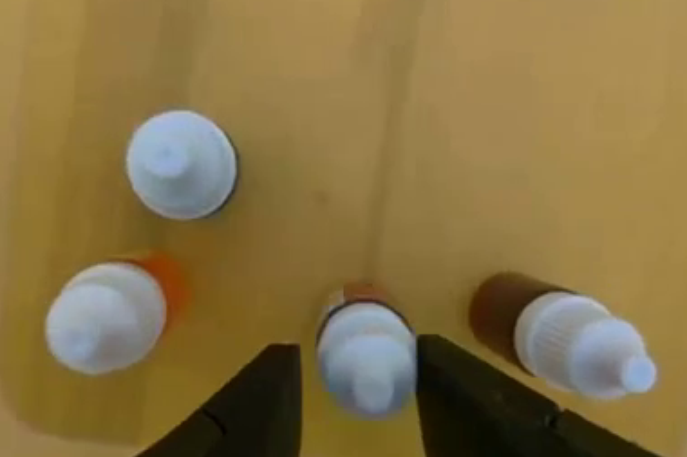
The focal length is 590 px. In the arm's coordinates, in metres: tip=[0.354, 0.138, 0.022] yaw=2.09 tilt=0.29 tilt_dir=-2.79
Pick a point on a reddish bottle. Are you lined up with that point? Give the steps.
Reddish bottle: pixel (364, 356)
Going straight down, the gripper lands at: (359, 356)
Error right in the picture ~ -0.002 m
Error up in the picture ~ 0.003 m
Picture right, in the arm's axes = (cos(yaw), sin(yaw)) = (cos(2.09), sin(2.09)) = (-0.496, 0.868)
Picture up, in the arm's axes = (-sin(yaw), cos(yaw)) = (-0.868, -0.496)
Move = error right * picture right + error up * picture up = -0.002 * (-0.496, 0.868) + 0.003 * (-0.868, -0.496) = (-0.002, -0.003) m
New position = tip + move = (0.354, 0.138) + (-0.002, -0.003) = (0.352, 0.135) m
Distance to move = sqrt((-0.002)**2 + (-0.003)**2) = 0.004 m
Lined up (within 0.02 m)? 0.004 < 0.02, so yes
